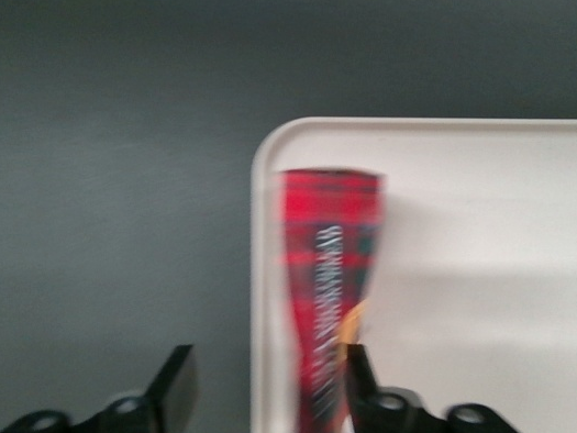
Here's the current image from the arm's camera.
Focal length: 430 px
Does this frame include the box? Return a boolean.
true
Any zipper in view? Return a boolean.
false
